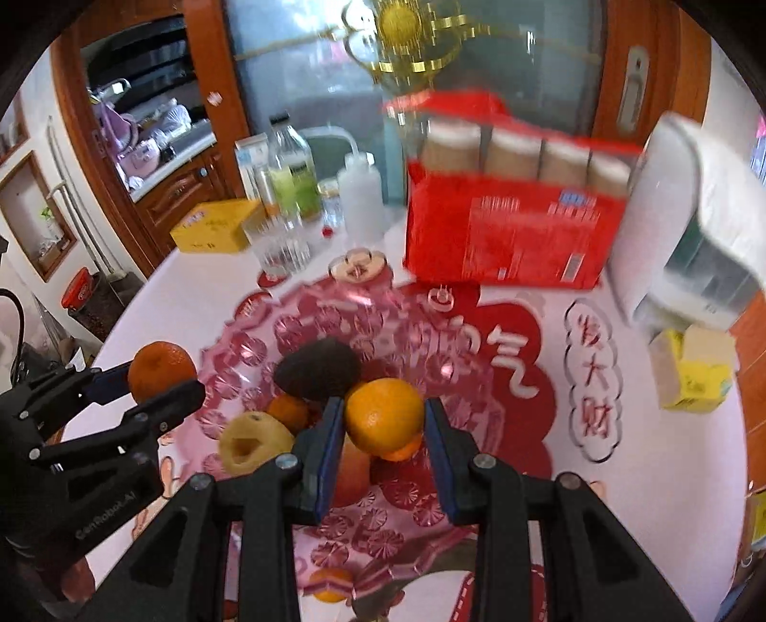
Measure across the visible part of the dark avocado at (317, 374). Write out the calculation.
Real size ≈ 7.4 cm
Edges: (284, 391), (357, 354)
Size in pixels = √((357 − 284)² + (391 − 354)²) = 82 px
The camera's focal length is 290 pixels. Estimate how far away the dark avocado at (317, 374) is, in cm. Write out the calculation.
Depth = focal length × real size / size in pixels = 290 × 7.4 / 82 = 26.2 cm
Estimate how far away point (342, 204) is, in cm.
39.6
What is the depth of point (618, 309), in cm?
33.0
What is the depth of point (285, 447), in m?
0.200
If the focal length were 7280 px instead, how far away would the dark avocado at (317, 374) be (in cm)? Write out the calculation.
Depth = focal length × real size / size in pixels = 7280 × 7.4 / 82 = 657.0 cm
